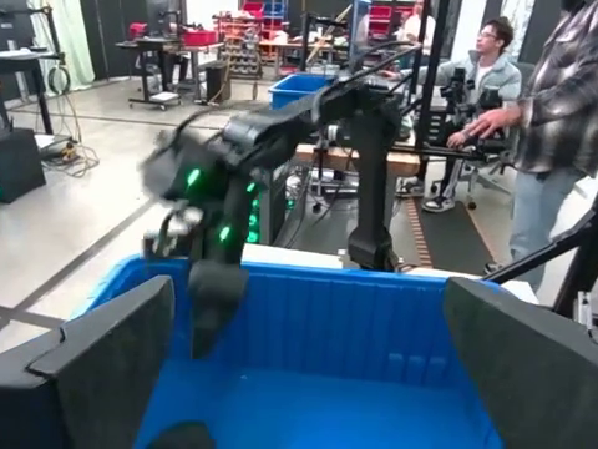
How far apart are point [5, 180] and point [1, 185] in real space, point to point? 0.05 m.
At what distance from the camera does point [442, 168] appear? 3.49 m.
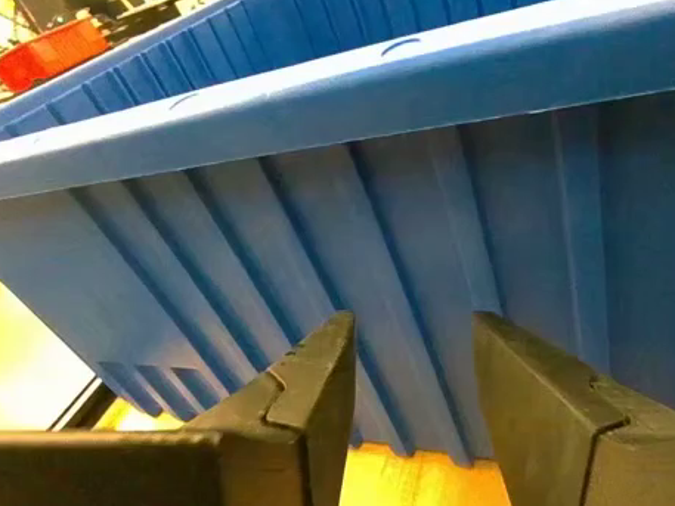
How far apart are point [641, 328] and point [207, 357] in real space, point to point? 0.18 m.
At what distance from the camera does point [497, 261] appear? 0.13 m.
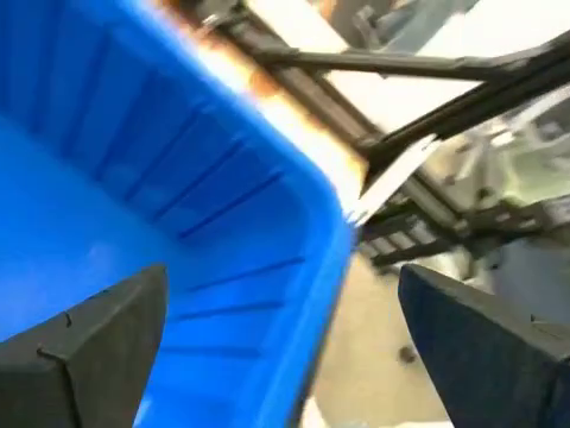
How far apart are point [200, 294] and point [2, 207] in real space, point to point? 0.18 m.
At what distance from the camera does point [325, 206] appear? 0.24 m.
